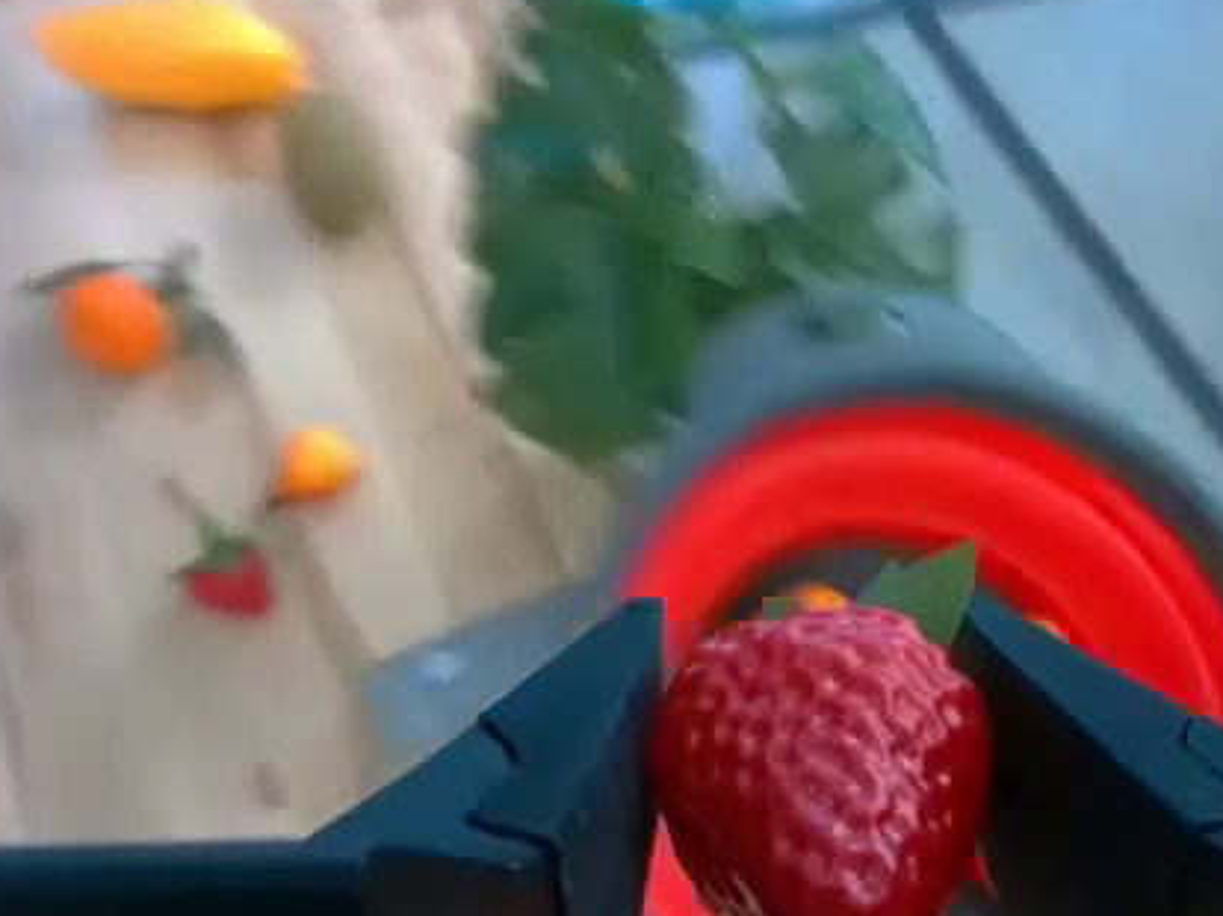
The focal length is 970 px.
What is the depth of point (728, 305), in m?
0.28
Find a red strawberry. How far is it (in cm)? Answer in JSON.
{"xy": [819, 731], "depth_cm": 8.4}
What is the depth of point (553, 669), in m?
0.09
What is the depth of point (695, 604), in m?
0.28
